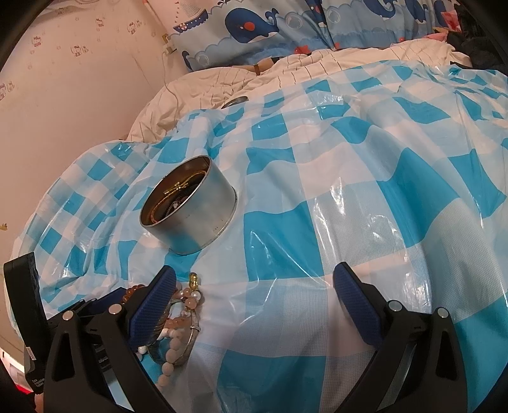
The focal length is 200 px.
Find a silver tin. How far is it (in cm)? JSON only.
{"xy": [198, 220], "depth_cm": 16.1}
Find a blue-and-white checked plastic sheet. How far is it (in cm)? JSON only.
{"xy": [376, 166], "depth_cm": 12.2}
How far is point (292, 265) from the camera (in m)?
0.118
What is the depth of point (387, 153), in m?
0.119
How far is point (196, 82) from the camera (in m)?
0.788
